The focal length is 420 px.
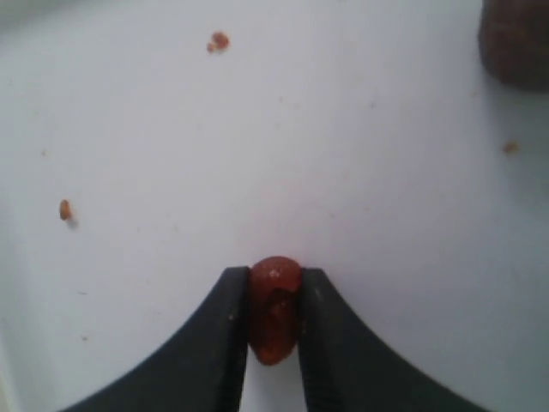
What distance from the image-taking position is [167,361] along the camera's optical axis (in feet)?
0.23

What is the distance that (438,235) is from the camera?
0.371ft

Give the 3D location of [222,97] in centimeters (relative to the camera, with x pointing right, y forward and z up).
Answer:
(-1.5, 12.5, 2.6)

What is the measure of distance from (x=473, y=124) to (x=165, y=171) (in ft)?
0.29

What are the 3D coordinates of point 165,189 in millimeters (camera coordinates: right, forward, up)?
(-34, 135, -1)

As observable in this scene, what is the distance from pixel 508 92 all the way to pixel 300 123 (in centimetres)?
5.2

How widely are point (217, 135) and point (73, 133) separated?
0.05 m

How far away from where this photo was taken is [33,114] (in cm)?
14.5

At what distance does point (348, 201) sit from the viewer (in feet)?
0.39

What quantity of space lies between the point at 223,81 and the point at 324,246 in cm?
5.7

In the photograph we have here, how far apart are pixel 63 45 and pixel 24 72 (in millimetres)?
19

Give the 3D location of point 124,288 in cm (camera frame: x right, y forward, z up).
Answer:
(-5.1, 14.5, -3.5)

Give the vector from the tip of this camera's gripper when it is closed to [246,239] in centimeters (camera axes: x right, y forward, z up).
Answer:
(-1.0, 1.0, 1.5)

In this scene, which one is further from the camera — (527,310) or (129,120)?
(129,120)

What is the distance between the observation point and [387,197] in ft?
0.38

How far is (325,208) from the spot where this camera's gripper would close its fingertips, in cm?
2.9

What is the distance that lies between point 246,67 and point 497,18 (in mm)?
63

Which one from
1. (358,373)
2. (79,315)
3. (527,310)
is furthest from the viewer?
(79,315)

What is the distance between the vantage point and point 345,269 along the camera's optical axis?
0.12 meters

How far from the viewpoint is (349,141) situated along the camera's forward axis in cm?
11.6

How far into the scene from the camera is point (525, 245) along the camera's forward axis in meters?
0.11

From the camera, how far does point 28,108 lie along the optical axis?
0.477 feet

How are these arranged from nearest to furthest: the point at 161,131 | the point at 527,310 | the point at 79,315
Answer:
the point at 527,310, the point at 161,131, the point at 79,315

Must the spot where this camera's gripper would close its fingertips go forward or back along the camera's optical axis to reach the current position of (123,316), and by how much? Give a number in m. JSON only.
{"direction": "forward", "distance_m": 0.027}

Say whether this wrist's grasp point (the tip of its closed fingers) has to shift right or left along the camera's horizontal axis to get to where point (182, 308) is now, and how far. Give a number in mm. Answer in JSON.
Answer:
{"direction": "left", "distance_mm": 32}

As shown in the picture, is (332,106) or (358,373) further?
(332,106)

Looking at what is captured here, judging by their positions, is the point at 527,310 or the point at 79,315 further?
the point at 79,315
